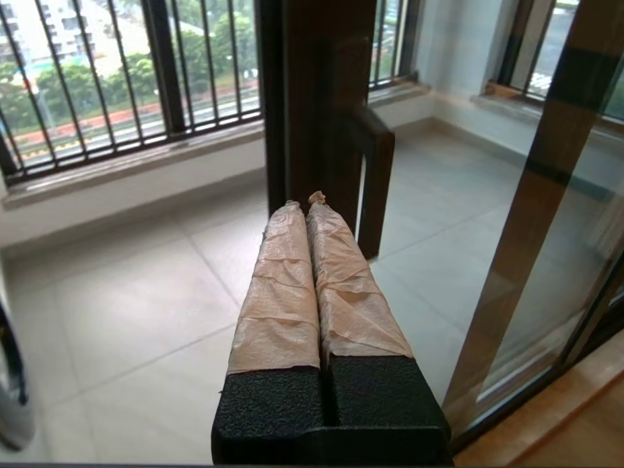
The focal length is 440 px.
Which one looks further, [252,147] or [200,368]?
[252,147]

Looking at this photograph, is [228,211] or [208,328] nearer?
[208,328]

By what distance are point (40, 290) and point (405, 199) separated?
179.1 centimetres

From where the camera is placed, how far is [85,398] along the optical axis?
130.4 cm

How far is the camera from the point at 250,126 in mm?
2435

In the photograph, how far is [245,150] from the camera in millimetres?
2421

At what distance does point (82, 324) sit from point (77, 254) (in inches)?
18.63

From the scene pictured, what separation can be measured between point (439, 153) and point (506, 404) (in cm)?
169.5

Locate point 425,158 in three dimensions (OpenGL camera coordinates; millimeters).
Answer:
(652, 440, -2647)

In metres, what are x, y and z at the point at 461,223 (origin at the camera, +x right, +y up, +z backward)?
(0.718, 0.051, -2.208)

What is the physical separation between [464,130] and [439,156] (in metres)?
0.401

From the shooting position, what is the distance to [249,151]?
2.434 m

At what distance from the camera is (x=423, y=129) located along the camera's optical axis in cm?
290.2

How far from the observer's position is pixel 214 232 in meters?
2.121

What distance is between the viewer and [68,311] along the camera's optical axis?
1650 millimetres

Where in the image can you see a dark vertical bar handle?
(375, 182)

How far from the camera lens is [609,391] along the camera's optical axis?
1440 mm

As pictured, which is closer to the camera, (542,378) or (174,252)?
(542,378)
